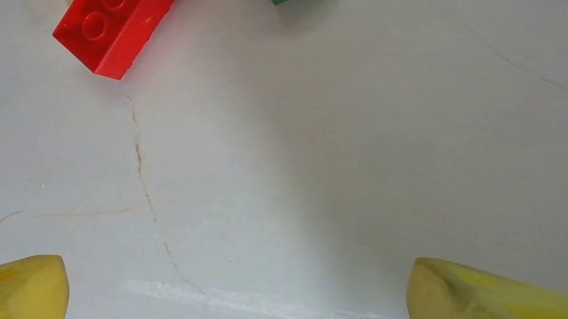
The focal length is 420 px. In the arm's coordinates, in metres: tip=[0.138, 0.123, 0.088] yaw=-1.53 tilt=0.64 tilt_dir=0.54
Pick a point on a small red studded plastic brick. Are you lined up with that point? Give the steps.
Small red studded plastic brick: pixel (123, 11)
Going straight down, the gripper lands at: (303, 227)
Offset right in the image ≈ -0.072 m
Offset up in the image ≈ 0.090 m
Image right, in the arm's axes = (cos(yaw), sin(yaw)) = (cos(-1.53), sin(-1.53)) = (0.041, -0.999)
Image up, in the arm's axes = (-sin(yaw), cos(yaw)) = (0.999, 0.041)
Move = offset right * image right + offset up * image up = -0.072 * (0.041, -0.999) + 0.090 * (0.999, 0.041) = (0.087, 0.076) m
New position = tip + move = (0.138, 0.123) + (0.087, 0.076) = (0.225, 0.199) m
Length of the move = sqrt(0.087^2 + 0.076^2) = 0.116 m
Lined up (within 0.02 m)? 0.116 >= 0.02, so no
